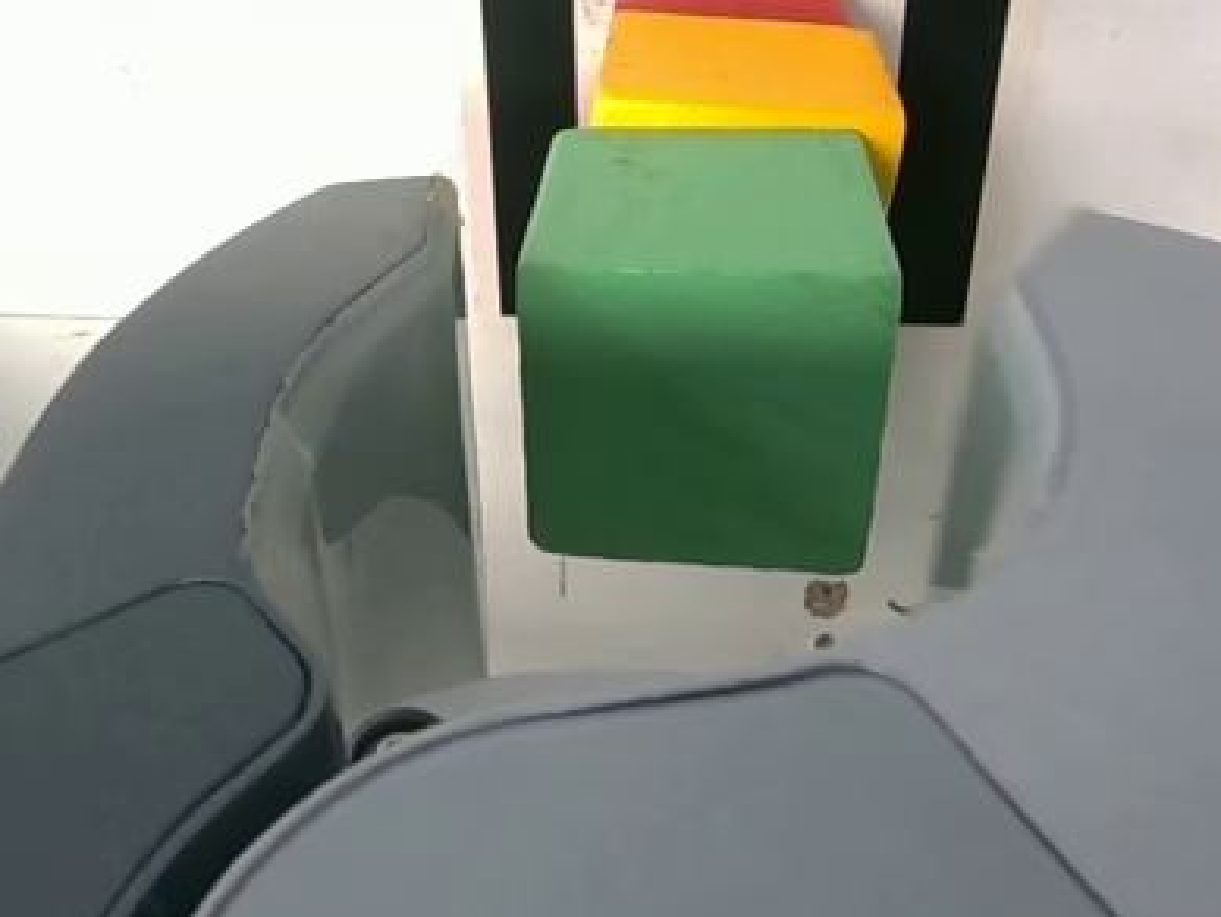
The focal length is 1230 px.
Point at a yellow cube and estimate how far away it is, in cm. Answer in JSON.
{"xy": [679, 67], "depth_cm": 17.5}
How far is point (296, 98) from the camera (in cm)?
25.8
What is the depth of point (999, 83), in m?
0.23
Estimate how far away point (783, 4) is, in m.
0.22
